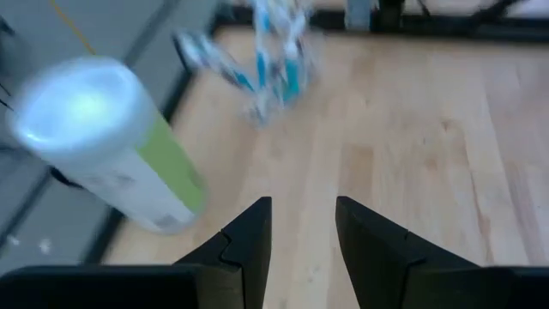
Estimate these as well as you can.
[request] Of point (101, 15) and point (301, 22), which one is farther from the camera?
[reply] Point (101, 15)
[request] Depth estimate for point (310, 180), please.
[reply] Approximately 40 centimetres
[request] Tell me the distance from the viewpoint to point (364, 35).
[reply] Approximately 56 centimetres
